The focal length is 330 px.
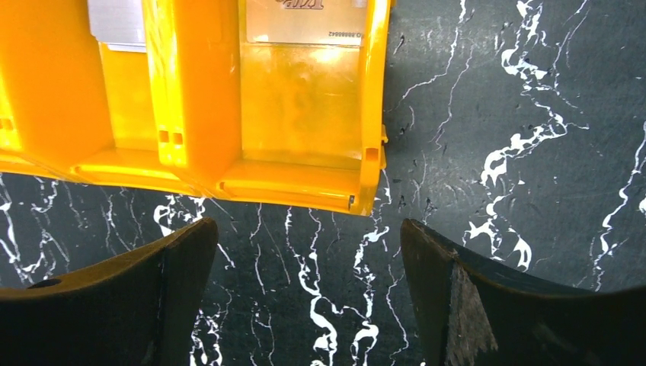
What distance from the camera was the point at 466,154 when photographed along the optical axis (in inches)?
9.46

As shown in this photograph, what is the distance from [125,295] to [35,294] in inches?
0.77

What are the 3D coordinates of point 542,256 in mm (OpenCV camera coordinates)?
(169, 54, 253)

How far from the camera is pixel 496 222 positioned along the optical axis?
252 millimetres

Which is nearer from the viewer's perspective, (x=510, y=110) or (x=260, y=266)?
(x=510, y=110)

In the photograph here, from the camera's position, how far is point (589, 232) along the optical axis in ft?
0.79

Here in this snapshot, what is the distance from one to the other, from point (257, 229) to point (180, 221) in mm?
77

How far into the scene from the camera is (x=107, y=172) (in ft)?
0.82

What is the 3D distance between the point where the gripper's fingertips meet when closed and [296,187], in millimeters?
79

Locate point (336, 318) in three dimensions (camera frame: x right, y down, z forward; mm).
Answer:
(12, 124, 309)

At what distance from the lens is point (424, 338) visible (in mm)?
115

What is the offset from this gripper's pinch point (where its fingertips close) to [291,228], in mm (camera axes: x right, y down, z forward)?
(-20, 19, 138)

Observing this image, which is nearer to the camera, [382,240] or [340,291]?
[382,240]

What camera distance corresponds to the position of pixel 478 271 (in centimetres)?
8.3

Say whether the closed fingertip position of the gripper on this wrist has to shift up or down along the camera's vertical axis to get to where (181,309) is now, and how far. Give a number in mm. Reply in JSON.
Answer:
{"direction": "down", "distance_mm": 24}

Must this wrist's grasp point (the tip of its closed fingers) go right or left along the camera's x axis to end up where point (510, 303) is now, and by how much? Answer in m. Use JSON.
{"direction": "right", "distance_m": 0.044}

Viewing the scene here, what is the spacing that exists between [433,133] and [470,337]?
18.2 centimetres

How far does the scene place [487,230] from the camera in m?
0.26

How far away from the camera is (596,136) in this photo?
22.0 cm

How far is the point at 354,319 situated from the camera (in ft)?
1.00

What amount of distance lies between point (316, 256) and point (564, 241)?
0.639 ft

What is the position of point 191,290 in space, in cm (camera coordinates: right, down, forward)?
(-4.8, 3.8, 12.0)

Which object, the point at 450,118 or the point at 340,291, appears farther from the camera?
the point at 340,291

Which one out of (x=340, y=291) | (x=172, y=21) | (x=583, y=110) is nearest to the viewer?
(x=172, y=21)

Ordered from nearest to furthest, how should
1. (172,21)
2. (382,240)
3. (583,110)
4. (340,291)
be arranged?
(172,21), (583,110), (382,240), (340,291)

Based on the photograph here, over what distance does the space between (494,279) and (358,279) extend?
22.4cm

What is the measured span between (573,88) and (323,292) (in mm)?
246
